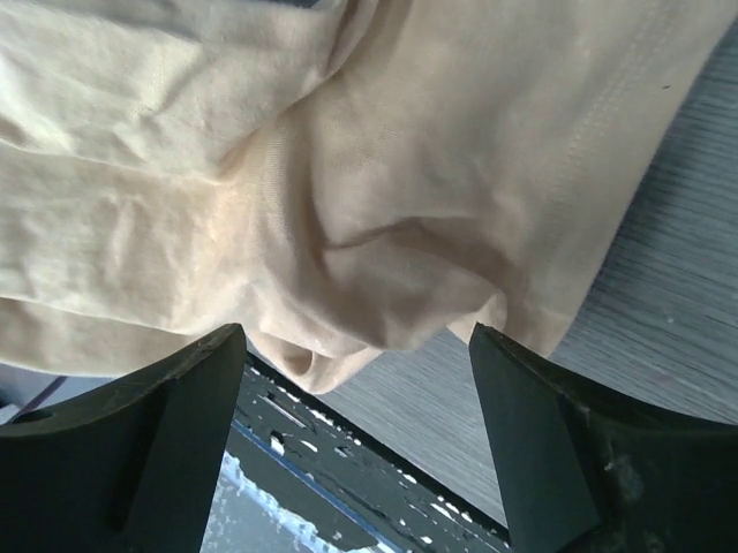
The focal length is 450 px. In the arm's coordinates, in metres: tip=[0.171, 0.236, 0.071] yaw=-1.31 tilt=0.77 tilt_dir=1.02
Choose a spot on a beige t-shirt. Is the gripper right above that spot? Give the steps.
Beige t-shirt: pixel (347, 179)
Where the gripper would land: (381, 319)
Gap right in the picture ≈ -0.018 m
Gap up in the picture ≈ 0.047 m
Picture right, in the arm's axes = (cos(yaw), sin(yaw)) = (cos(-1.31), sin(-1.31)) = (0.258, -0.966)
Picture up, in the arm's axes = (-sin(yaw), cos(yaw)) = (0.966, 0.258)
Move = gap right × picture right + gap up × picture up = -0.018 × (0.258, -0.966) + 0.047 × (0.966, 0.258) = (0.041, 0.030) m
Target = tip + move = (0.171, 0.236) + (0.041, 0.030) = (0.212, 0.266) m
Distance to move = √(0.041² + 0.030²) = 0.051 m
Lined up (within 0.02 m)? 0.051 ≥ 0.02, so no
